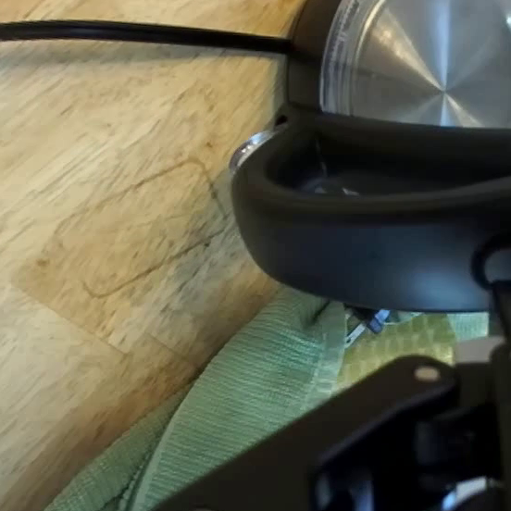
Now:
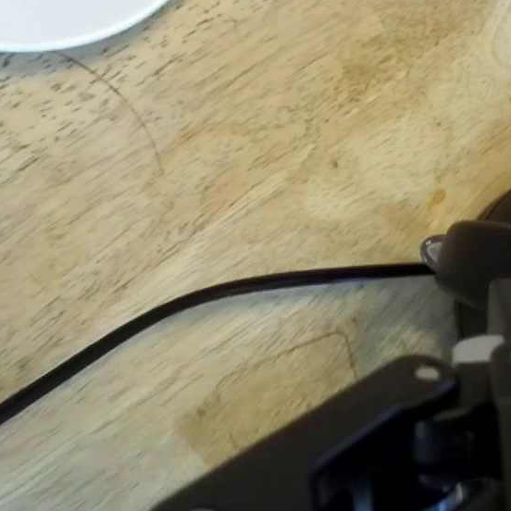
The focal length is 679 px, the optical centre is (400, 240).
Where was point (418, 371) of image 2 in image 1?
on the gripper
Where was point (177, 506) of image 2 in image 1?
on the gripper
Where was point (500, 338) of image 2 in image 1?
on the gripper
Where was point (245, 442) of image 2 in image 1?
[104, 288]
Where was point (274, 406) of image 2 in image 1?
[131, 248]
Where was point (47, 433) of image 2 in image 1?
out of view
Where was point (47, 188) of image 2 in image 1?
out of view
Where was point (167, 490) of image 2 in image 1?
[21, 348]
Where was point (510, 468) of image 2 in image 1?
on the gripper
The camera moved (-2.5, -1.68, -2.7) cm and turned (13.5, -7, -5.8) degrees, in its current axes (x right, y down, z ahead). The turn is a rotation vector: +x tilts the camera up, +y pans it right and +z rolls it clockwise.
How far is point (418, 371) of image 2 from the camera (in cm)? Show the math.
Match in image 1: it moves with the camera, so can't triangulate
Depth by eye ≈ 11.9 cm
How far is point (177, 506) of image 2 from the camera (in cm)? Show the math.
Match in image 1: it moves with the camera, so can't triangulate
Depth by eye ≈ 8.8 cm
